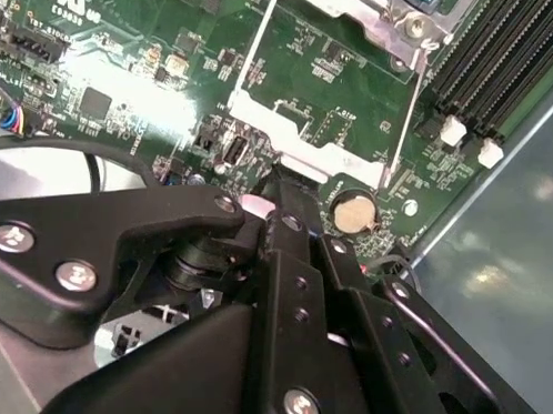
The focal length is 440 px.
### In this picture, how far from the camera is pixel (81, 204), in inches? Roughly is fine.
3 in

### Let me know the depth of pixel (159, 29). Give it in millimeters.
165 mm

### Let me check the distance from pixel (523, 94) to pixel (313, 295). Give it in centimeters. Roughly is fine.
15 cm

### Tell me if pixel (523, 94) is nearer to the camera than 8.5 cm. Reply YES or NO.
NO

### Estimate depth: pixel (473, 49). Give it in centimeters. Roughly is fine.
18 cm

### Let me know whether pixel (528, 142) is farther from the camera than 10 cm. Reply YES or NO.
YES

